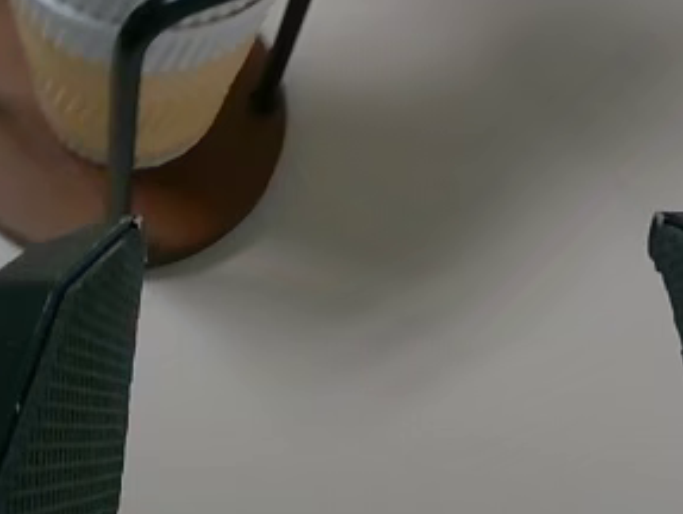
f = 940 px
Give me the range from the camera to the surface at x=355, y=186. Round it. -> Around 12 in.
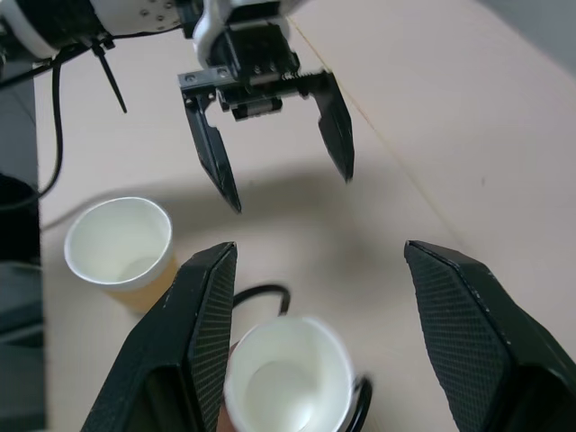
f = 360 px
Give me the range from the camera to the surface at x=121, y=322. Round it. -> Around 12 in.
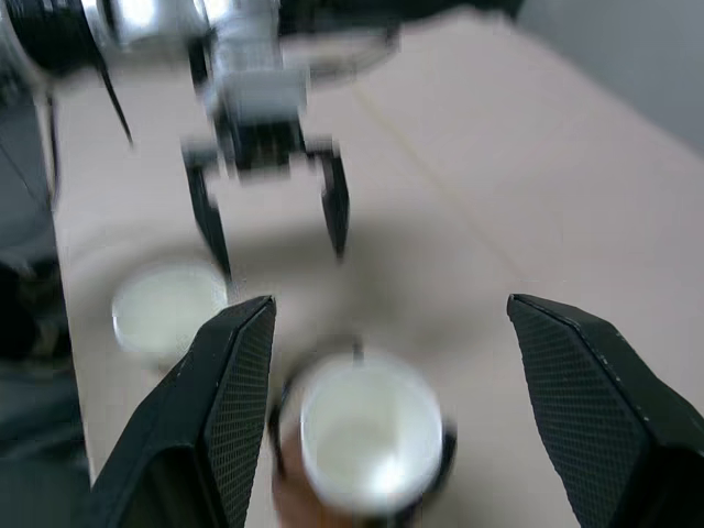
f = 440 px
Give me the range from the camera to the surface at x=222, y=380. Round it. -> Around 3 in.
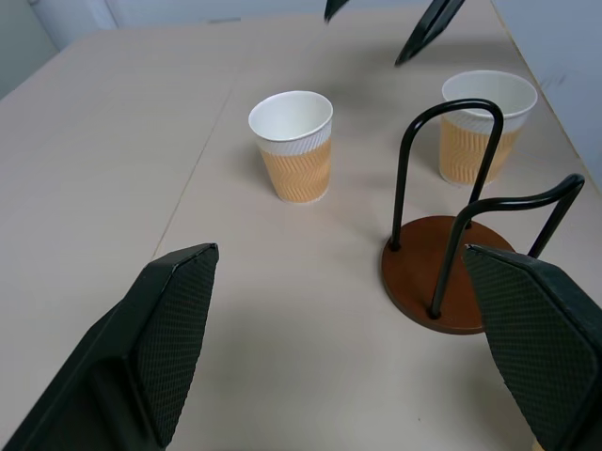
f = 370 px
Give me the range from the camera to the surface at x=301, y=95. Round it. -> Around 13 in.
